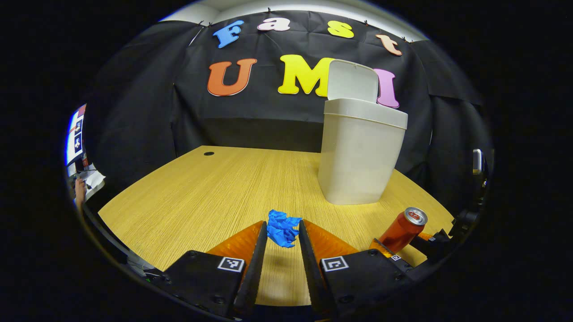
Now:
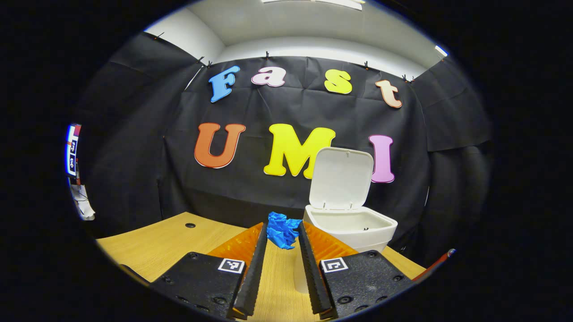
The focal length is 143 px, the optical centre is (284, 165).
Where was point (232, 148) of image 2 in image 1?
[245, 76]
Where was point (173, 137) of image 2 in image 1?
[183, 81]
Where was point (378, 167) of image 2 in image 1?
[382, 94]
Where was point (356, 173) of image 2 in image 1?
[364, 82]
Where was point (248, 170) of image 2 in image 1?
[263, 92]
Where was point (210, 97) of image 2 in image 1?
[217, 44]
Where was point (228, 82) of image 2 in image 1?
[234, 32]
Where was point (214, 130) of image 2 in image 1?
[225, 66]
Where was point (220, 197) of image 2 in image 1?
[237, 121]
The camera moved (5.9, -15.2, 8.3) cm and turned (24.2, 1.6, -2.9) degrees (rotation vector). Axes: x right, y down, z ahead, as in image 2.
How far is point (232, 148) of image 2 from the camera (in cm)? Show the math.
Match in image 1: (245, 76)
Lens distortion: too large to triangulate
Estimated depth ≈ 69.8 cm
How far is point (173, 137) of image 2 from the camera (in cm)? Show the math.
Match in image 1: (183, 81)
Lens distortion: too large to triangulate
Estimated depth ≈ 66.5 cm
